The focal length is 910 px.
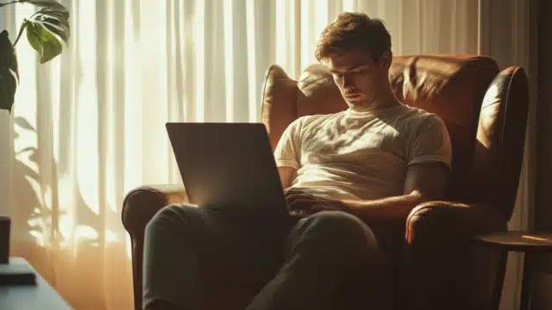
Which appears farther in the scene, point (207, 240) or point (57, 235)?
point (57, 235)

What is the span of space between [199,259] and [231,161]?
255 mm

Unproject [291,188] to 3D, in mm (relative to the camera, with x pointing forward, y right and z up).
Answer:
(2475, 43, -90)

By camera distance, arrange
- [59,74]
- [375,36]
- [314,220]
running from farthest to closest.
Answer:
[59,74] → [375,36] → [314,220]

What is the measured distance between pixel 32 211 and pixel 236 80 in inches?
35.8

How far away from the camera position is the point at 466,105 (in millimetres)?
2753

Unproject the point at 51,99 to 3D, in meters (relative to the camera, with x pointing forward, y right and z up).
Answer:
(3.33, -0.82, 0.20)

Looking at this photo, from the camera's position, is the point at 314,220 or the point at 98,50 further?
the point at 98,50

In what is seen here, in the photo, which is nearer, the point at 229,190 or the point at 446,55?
the point at 229,190

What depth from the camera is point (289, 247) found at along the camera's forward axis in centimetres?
214

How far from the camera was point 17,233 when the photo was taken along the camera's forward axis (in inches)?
132

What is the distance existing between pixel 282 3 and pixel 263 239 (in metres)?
1.54

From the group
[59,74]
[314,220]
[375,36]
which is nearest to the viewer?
[314,220]

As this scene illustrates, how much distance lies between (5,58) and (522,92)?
1.57 metres

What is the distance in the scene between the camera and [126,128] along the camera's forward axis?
11.3 ft

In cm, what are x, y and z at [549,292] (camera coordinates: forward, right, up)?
(351, 106, -53)

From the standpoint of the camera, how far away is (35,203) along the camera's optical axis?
3333 millimetres

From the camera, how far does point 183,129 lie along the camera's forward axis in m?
2.23

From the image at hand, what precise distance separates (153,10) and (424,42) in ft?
3.61

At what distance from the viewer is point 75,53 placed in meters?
3.34

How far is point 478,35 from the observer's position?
367 centimetres

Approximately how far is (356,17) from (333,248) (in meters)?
0.85

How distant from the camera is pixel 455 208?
7.16 ft
